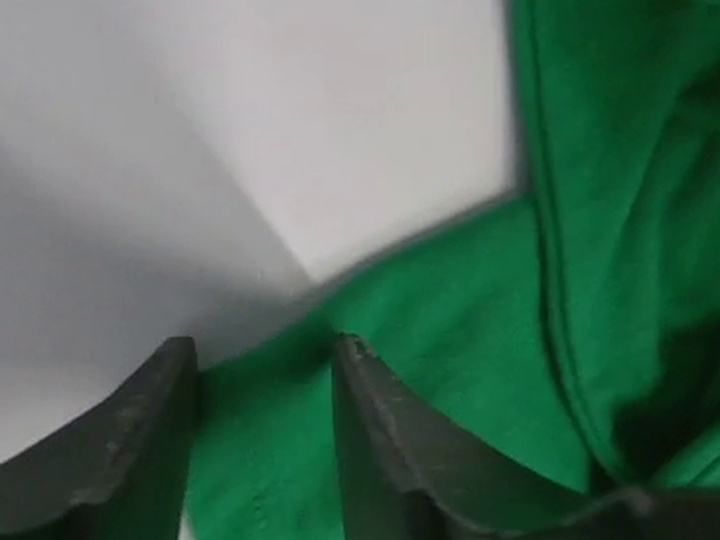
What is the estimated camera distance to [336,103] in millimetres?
146

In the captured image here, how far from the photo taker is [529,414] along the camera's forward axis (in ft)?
0.62

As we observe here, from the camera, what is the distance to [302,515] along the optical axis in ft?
0.57

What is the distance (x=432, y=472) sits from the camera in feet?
0.28

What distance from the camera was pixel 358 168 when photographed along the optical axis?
15.3 cm

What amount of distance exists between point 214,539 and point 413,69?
0.352 ft

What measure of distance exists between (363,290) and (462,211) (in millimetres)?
28

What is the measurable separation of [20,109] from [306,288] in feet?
0.22

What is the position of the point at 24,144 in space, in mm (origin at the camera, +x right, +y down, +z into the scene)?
(-56, -21, 124)

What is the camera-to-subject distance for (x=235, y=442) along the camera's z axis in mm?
160

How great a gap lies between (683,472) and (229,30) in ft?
0.49

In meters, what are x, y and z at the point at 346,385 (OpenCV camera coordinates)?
(-0.003, 0.019, 0.129)

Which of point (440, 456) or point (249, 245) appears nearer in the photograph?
point (440, 456)

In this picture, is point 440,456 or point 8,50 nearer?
point 440,456

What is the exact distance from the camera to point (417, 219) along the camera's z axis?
0.16 metres

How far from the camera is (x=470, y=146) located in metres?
0.16

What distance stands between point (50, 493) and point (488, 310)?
0.12 m

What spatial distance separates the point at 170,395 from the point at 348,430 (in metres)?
0.03

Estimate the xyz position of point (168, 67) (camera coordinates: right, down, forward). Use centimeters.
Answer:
(-3.3, -3.5, 13.0)

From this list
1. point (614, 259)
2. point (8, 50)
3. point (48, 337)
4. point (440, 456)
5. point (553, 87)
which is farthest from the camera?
point (614, 259)

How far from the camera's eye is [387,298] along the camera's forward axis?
0.16 metres

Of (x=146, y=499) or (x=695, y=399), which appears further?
(x=695, y=399)

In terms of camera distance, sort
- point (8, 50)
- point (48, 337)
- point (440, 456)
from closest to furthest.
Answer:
point (440, 456)
point (8, 50)
point (48, 337)
